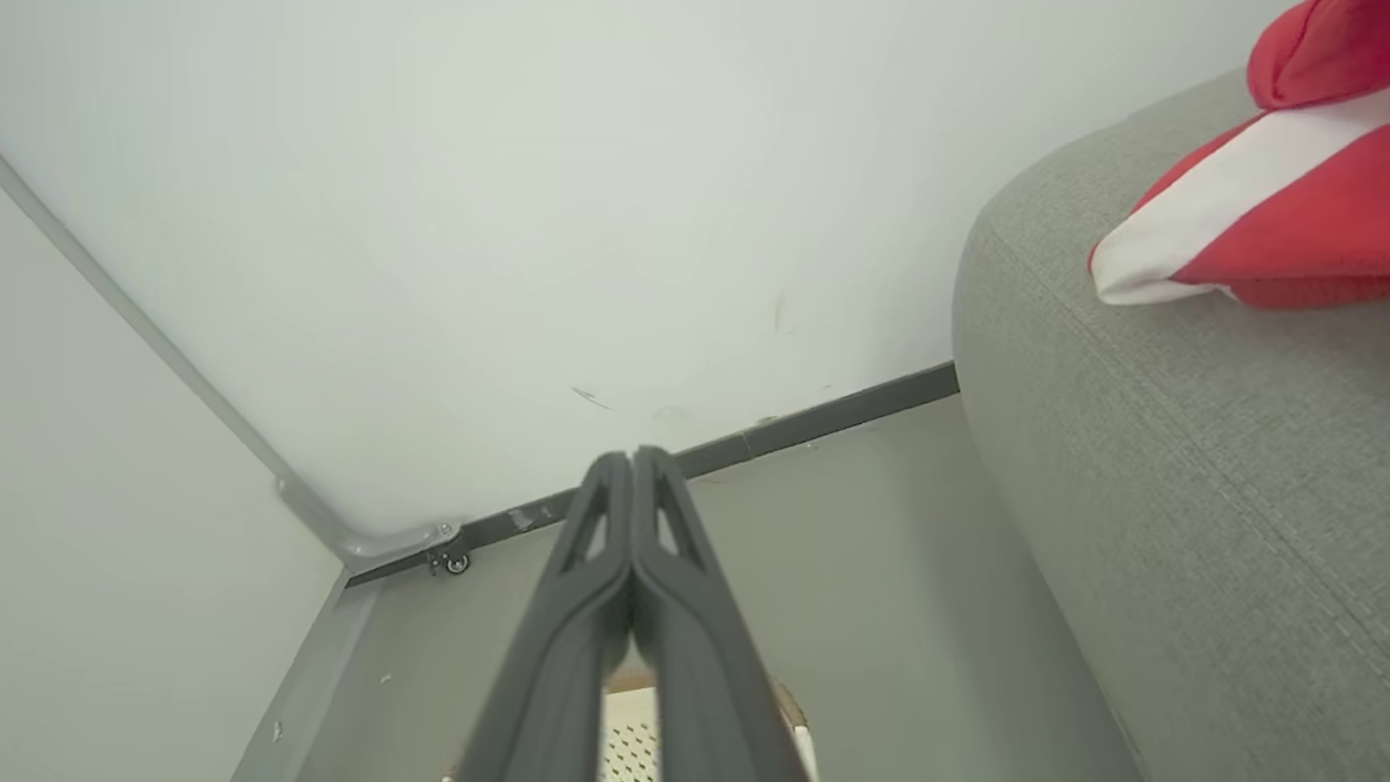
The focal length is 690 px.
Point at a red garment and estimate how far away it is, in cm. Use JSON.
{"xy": [1311, 213], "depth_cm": 21.9}
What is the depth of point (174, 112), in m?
0.758
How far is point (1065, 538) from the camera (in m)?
0.371
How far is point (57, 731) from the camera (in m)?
0.677
